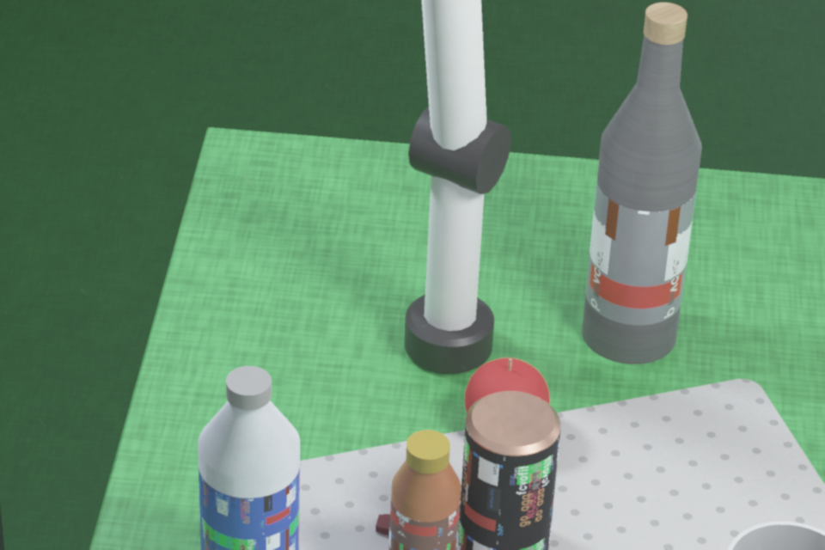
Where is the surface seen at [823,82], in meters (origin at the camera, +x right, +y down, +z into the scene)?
(0.624, -0.293, 3.752)

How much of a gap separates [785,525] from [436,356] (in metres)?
0.344

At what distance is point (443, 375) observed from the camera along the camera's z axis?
1930 mm

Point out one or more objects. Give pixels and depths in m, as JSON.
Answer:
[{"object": "bottle", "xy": [425, 496], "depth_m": 1.683}]

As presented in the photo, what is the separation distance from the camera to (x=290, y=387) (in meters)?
1.912

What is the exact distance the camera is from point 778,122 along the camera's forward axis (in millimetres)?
3662

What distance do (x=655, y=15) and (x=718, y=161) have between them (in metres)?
1.809

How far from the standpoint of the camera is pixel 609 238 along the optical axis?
6.185 feet

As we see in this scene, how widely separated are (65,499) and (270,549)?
1327mm

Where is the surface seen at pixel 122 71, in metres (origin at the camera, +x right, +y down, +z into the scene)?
(-0.435, -0.305, 3.705)

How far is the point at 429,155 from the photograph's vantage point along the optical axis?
181.9 cm

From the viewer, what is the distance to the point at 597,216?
6.203 ft

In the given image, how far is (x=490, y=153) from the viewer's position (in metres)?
1.814

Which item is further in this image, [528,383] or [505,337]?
[505,337]

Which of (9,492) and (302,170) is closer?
(302,170)

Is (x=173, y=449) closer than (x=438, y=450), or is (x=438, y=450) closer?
(x=438, y=450)

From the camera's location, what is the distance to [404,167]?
214.7cm

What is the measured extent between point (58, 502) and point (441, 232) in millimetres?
1232
